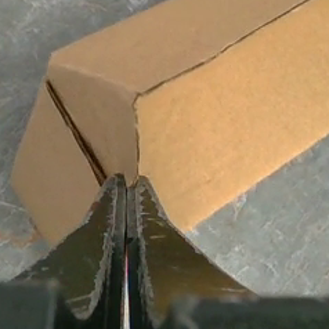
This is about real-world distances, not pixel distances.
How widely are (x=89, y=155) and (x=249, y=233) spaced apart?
21.6 centimetres

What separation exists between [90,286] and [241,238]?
302mm

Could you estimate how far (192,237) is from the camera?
1.186ft

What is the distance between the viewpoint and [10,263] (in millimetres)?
320

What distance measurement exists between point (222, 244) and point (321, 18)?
191 mm

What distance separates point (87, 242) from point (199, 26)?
98 mm

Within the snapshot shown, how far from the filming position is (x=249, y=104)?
0.195 meters

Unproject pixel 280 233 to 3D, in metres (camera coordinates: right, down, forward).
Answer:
(0.079, 0.046, 0.383)

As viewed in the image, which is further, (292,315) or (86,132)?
(86,132)

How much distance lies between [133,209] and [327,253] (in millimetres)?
302

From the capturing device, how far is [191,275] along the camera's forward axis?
3.32 inches

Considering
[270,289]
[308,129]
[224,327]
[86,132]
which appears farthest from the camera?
[270,289]

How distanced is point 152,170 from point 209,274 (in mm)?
93

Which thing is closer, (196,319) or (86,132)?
(196,319)

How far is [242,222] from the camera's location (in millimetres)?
375

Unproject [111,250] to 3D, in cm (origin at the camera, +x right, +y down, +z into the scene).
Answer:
(-0.9, 1.5, 9.6)

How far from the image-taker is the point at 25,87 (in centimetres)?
34.4

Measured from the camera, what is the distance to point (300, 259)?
1.260 ft

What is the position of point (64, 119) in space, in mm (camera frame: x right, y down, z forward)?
(-35, -15, 184)

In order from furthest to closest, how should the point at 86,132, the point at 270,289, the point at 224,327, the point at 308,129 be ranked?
1. the point at 270,289
2. the point at 308,129
3. the point at 86,132
4. the point at 224,327

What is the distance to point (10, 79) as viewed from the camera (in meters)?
0.341

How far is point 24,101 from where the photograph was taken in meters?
0.342
